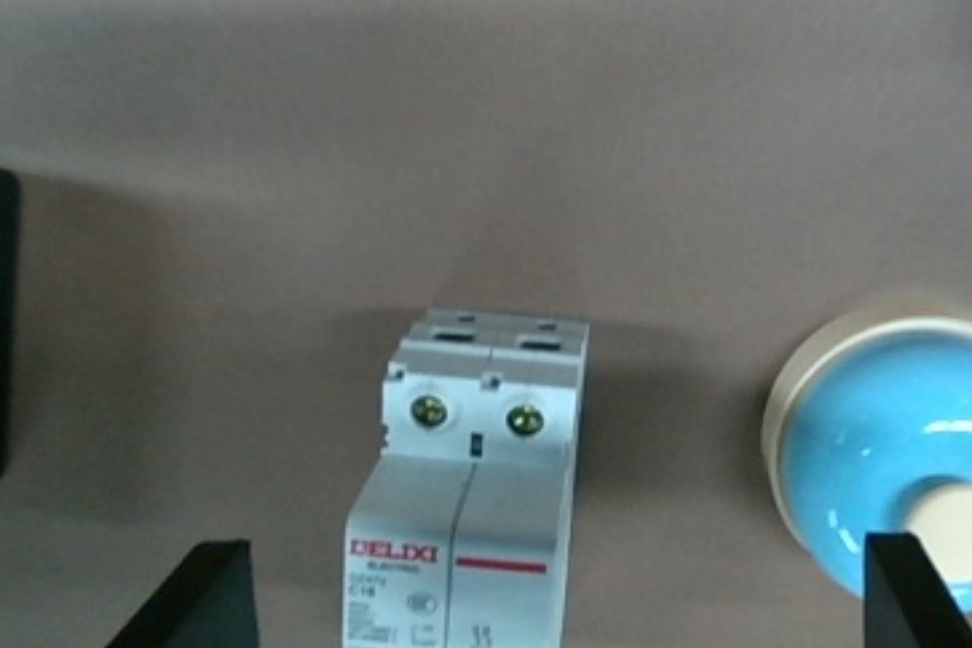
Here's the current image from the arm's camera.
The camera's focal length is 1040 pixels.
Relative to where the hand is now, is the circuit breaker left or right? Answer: left
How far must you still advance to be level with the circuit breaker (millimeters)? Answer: about 9 millimetres
